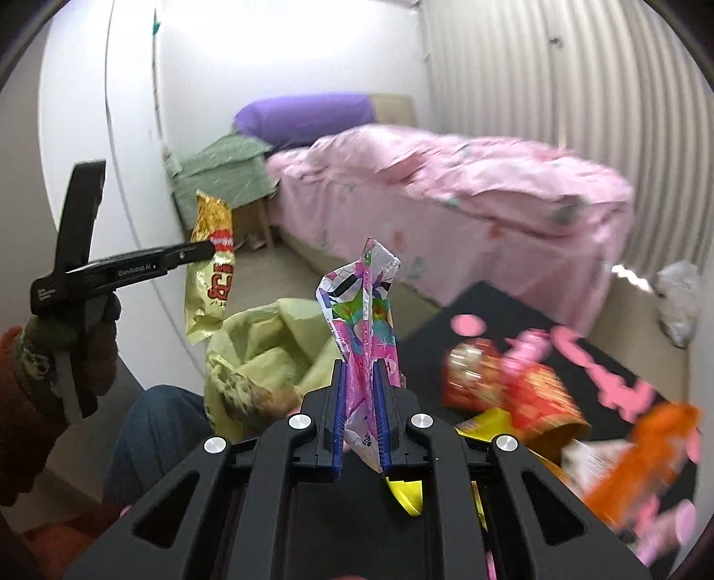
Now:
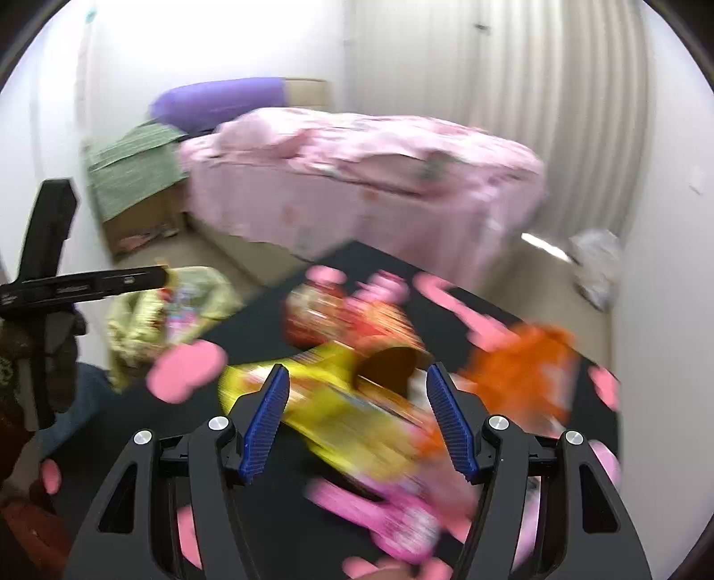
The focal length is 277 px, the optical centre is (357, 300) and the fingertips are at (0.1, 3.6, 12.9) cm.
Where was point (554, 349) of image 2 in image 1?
[686, 424]
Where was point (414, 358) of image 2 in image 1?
[575, 429]
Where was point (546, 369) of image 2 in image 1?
[674, 440]
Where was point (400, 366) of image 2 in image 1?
[562, 438]
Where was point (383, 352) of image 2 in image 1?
[556, 428]
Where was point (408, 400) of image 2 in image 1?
[563, 470]
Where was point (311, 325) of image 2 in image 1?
[472, 389]
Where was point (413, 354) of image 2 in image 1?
[576, 427]
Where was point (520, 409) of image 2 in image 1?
[649, 478]
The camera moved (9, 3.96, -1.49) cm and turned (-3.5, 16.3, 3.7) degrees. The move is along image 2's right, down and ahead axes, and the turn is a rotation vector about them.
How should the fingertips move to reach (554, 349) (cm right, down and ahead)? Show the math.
In image 1: (686, 424)
Lens distortion: too large to triangulate
Depth by eye ≈ 16.3 cm
Right of the camera ≈ 14.4 cm
Down from the camera ≈ 3.6 cm
From the fingertips = (right, down, depth) − fingertips = (14.4, 3.6, 16.3) − (0.1, 3.6, 12.9) = (14.3, 0.0, 3.4) cm
If I closed now, would that point be between the fingertips? no
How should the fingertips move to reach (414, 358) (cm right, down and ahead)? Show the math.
In image 1: (575, 429)
Lens distortion: too large to triangulate
Depth by eye ≈ 22.5 cm
Right of the camera = (x − centre x) × depth ÷ focal length = (414 − 357) × 22.5 ÷ 277 = 4.6 cm
Down from the camera = (y − centre y) × depth ÷ focal length = (358 − 300) × 22.5 ÷ 277 = 4.7 cm
From the fingertips = (right, down, depth) − fingertips = (4.6, 4.7, 22.5) − (0.1, 3.6, 12.9) = (4.5, 1.1, 9.6) cm
If I closed now, would that point be between the fingertips? no
